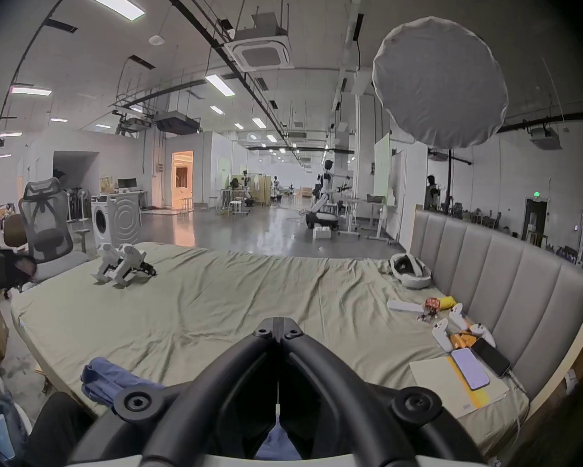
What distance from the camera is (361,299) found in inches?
29.95

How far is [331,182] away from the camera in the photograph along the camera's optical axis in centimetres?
422.6

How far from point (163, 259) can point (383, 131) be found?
21.622 ft

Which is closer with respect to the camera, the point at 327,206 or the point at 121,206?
the point at 121,206

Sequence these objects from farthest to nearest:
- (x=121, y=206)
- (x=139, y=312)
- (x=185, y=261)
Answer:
(x=121, y=206), (x=185, y=261), (x=139, y=312)

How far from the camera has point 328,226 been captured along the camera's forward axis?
423.6cm

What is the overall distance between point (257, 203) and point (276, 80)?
476.7 centimetres

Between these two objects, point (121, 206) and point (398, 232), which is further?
point (398, 232)

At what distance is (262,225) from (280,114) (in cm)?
557.8

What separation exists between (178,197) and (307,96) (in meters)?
6.399

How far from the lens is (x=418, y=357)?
435 mm

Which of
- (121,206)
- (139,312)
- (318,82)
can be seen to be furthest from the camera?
(318,82)

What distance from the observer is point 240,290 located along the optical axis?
78.4 centimetres

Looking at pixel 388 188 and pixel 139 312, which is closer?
pixel 139 312

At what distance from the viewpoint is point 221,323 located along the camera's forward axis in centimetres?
56.2

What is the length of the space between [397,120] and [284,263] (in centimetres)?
114.1

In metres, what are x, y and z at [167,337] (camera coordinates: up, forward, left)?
(-0.296, 0.455, 0.348)

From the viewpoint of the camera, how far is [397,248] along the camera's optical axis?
10.992 ft

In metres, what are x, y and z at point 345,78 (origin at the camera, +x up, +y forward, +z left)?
(5.145, 5.358, -1.894)

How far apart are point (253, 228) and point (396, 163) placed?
3.345m

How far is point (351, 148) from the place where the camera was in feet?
22.639

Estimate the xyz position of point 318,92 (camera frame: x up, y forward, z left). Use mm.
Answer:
(5358, 6514, -1089)

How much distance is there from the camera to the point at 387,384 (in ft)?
1.191
